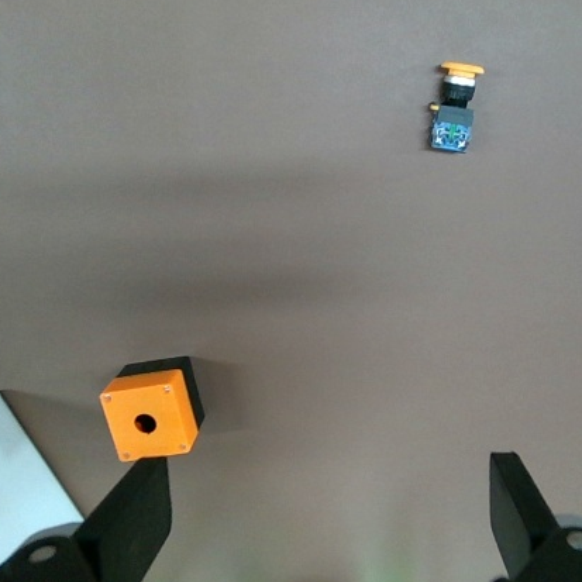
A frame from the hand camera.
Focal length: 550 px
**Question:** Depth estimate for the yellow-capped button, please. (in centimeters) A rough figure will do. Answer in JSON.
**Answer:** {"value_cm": 49}

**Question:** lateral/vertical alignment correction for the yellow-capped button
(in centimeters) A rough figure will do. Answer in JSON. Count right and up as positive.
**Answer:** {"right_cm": 9, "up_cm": 16}

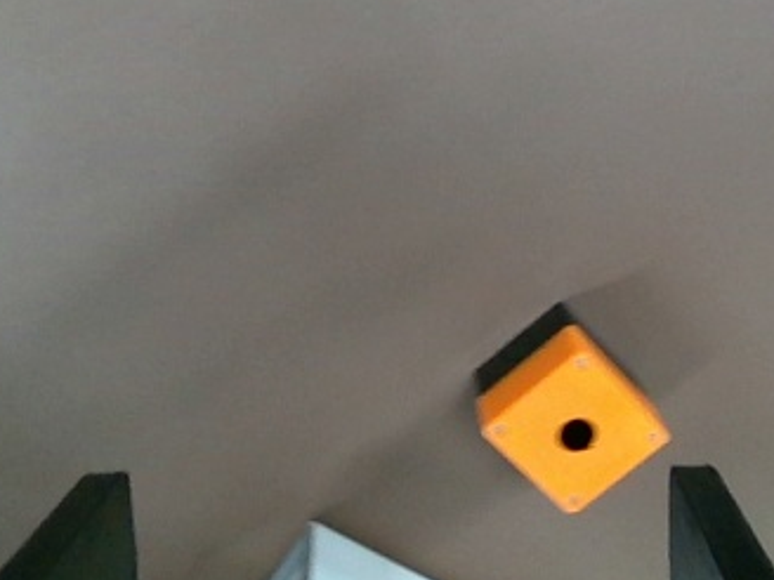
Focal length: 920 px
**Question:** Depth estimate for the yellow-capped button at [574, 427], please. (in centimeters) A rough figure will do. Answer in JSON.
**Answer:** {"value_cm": 51}

